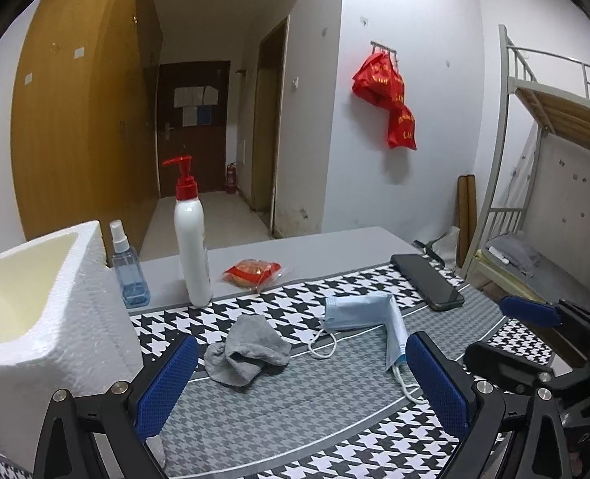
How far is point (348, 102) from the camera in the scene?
1198 mm

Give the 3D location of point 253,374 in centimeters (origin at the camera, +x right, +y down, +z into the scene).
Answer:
(-4.1, 13.0, 21.6)

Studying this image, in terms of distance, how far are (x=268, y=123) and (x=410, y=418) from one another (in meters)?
2.77

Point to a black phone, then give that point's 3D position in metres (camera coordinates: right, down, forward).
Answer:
[428, 281], at (0.232, 0.069, 0.388)

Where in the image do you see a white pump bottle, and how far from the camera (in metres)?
(192, 238), 0.281 metres

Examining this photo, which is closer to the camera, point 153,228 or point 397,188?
point 397,188

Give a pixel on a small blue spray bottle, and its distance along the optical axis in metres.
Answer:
[126, 267], 0.287 metres

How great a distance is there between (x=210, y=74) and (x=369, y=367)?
3.89 metres

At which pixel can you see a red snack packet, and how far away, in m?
(251, 273), 0.371 m

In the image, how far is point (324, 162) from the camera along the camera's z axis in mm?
1349

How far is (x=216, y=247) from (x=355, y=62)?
1.74m

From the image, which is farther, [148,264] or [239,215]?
[239,215]

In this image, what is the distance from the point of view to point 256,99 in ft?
7.78

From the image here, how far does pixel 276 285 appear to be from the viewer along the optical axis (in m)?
0.38

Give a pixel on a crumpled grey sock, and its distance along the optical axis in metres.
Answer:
[247, 350], 0.221 metres

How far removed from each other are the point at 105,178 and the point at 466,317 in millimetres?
1714

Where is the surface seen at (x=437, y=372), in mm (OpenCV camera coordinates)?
(52, 47, 71)

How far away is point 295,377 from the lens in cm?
23.3

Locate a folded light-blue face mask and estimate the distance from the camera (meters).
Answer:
[367,313], 0.293 meters

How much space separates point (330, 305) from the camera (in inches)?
11.14

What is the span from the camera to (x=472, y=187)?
1.83 meters

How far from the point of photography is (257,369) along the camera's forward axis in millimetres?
223

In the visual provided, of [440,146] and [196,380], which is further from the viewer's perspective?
[440,146]
